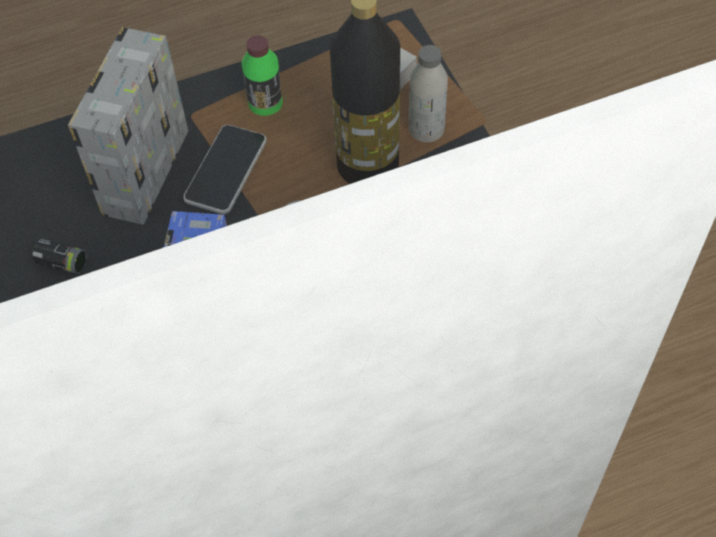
Q1. For this image, is the battery at (59, 256) less than 110 centimetres away from the camera?
A1. Nope

Q2. Distance of the phone at (224, 169) from the lens? Answer in cm. No need to be exact. Spell it out.
A2. One hundred fifty-six centimetres

Q3. Tell me the distance between the phone at (224, 169) and the battery at (59, 256). Answer in cm. No need to be exact. Spell it out.
A3. Twenty-six centimetres

Q4. Please tell me whether the bottle at (427, 96) or pixel (37, 23) is farther from the camera.
A4. Pixel (37, 23)

Q5. I'd like the distance from the camera to pixel (245, 74). Answer in cm. No need to be exact. Spell it out.
A5. One hundred fifty-six centimetres

Q6. Say which is more distant from the camera: pixel (63, 121) or pixel (541, 362).
A6. Pixel (63, 121)

Q7. Can you measure the bottle at (427, 96) to pixel (37, 23)? Answer in cm. No need to be exact. Spell it out.
A7. One hundred seventy-eight centimetres

